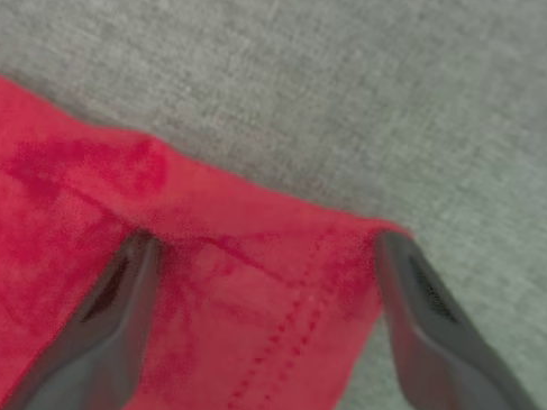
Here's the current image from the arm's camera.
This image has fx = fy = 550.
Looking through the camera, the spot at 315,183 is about 9.8 cm away.
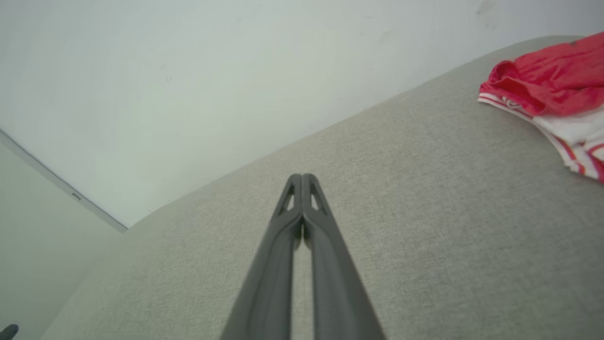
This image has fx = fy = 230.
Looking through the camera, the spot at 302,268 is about 22.2 cm away.
